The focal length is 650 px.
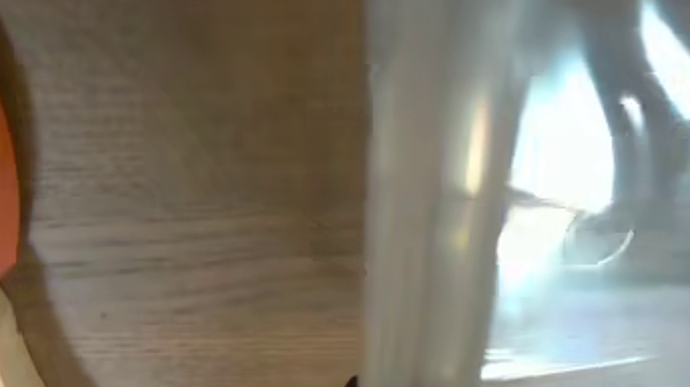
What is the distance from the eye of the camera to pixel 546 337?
0.692 ft

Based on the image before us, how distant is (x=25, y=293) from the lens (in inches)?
7.71

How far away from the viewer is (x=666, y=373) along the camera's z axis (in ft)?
0.727

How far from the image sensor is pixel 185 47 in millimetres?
156

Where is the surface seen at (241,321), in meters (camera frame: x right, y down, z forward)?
(-0.031, 0.039, 0.203)

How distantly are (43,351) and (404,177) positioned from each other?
123mm

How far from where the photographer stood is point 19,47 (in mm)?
156

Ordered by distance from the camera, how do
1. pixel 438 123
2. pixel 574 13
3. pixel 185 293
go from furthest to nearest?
pixel 185 293
pixel 438 123
pixel 574 13

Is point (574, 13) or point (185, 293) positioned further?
point (185, 293)

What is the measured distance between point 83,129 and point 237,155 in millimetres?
38

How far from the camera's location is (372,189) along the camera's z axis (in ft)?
0.592

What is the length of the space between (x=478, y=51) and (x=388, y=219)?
2.21 inches

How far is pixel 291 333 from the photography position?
206 mm

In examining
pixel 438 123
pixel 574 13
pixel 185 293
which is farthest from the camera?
pixel 185 293

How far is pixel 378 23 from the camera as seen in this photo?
0.157 metres

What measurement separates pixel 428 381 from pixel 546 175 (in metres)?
0.087

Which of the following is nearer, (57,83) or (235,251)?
(57,83)

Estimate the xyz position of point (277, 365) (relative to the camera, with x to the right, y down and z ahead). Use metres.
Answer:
(-0.021, 0.055, 0.214)

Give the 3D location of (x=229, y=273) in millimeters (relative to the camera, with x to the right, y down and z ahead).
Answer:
(-33, 23, 193)

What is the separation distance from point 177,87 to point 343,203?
53mm

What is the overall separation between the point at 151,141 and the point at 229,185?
0.023 metres

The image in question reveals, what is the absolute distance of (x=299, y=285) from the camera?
0.196m
